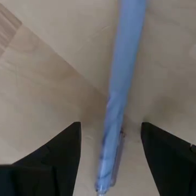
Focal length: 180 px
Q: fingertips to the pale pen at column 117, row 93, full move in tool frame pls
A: 3 millimetres to the right, 24 millimetres up, 3 millimetres back
